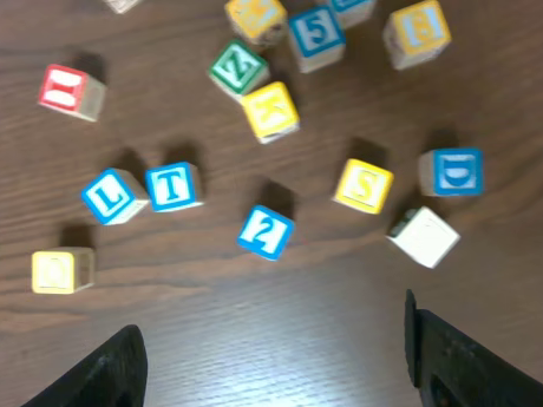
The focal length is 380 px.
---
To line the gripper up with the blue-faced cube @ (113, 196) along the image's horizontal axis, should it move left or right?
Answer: Left
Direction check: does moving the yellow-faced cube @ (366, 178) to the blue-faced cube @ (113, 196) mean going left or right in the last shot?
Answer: Left
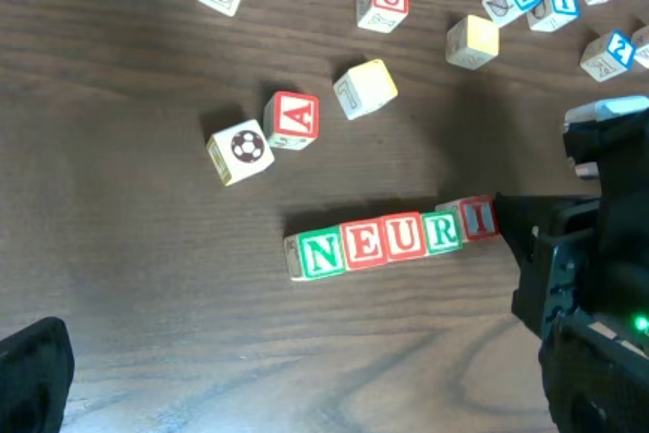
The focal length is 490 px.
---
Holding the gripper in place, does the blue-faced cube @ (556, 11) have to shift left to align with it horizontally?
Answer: Yes
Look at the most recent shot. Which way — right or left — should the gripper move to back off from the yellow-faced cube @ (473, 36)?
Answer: Left
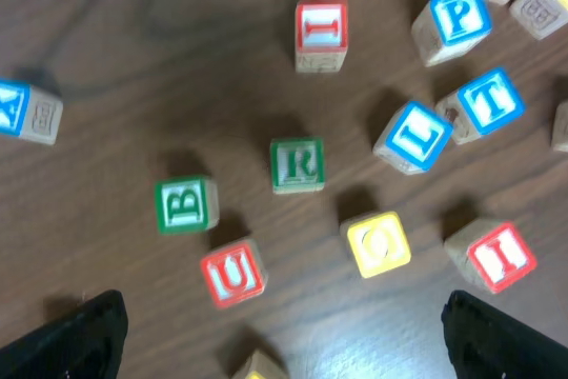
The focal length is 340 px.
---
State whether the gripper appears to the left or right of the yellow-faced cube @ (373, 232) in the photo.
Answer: Left
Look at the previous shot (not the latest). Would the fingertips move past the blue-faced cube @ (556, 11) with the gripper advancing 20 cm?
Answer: No
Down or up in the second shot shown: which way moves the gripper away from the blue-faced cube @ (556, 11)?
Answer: Down
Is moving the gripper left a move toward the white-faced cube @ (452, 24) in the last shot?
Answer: No
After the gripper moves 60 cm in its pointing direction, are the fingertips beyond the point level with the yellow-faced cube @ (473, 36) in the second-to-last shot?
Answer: Yes
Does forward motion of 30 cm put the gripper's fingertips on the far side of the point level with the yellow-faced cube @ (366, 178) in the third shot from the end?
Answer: Yes
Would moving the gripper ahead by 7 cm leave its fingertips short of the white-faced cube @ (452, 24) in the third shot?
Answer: Yes
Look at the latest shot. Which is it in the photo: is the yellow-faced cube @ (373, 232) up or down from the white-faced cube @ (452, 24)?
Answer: Down
